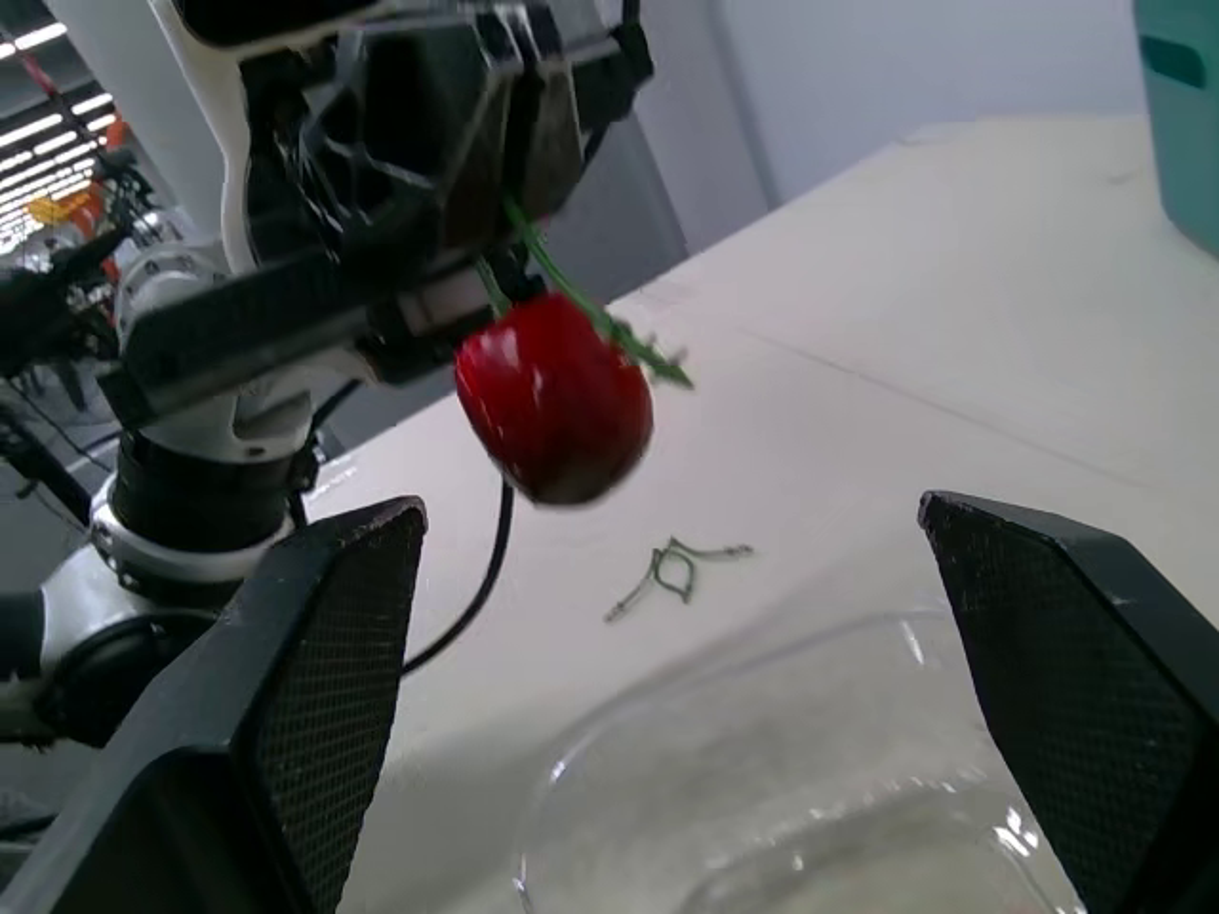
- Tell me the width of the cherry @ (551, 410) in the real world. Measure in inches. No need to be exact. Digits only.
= 1
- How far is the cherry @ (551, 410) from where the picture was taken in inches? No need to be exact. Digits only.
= 4
